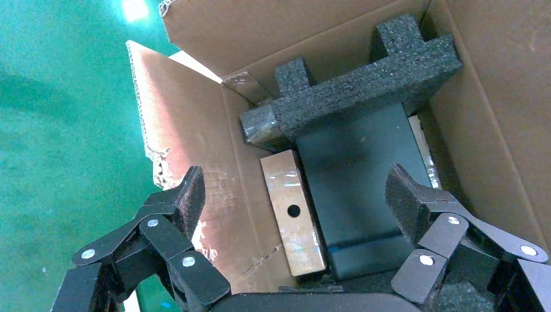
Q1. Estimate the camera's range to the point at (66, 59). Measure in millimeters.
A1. Maybe 479 mm.

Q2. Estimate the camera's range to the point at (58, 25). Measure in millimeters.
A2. It's roughly 480 mm from the lens.

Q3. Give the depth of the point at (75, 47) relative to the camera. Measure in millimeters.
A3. Looks like 474 mm.

